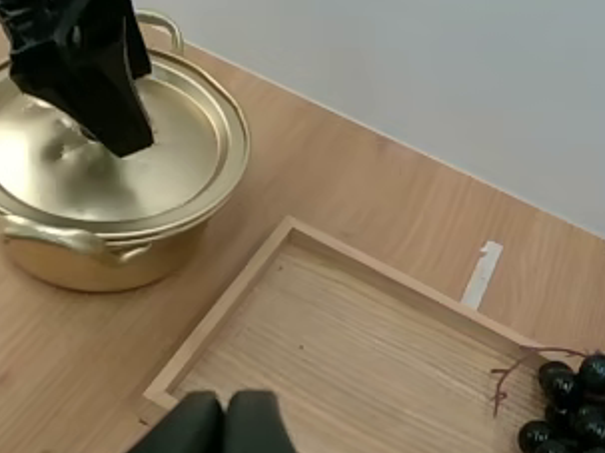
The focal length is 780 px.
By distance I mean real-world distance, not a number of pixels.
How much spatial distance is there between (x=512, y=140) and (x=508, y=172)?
0.092 feet

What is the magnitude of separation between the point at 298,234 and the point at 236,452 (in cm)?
40.1

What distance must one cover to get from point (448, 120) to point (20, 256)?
1.043 ft

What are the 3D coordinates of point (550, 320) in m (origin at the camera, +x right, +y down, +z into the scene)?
(0.165, 0.063, 0.513)

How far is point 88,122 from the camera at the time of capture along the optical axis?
389 mm

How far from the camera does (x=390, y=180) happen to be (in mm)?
579

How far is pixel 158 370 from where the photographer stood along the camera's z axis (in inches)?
17.06

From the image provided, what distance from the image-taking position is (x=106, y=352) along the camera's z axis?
43.6 centimetres

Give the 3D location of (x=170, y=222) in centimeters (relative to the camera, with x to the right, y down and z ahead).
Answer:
(-6.9, -0.2, 40.9)

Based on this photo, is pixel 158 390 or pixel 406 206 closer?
pixel 158 390

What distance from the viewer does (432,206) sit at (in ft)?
1.863

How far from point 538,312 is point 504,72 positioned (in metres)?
0.167

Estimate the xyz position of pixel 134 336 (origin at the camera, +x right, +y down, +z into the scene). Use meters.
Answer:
(-0.095, 0.063, 0.445)

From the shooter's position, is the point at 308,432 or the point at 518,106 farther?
the point at 518,106

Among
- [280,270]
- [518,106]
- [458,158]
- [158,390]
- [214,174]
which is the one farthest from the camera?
[458,158]

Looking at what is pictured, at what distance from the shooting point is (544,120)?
54.3cm

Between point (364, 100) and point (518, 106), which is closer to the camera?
point (518, 106)

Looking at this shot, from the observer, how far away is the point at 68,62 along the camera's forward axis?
334mm

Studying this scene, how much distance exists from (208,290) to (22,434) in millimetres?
136

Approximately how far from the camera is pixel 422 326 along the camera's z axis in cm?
47.8

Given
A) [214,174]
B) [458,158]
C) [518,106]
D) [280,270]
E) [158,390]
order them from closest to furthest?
[158,390] < [214,174] < [280,270] < [518,106] < [458,158]

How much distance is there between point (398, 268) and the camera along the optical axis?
520mm

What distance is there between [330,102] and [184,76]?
0.519 ft
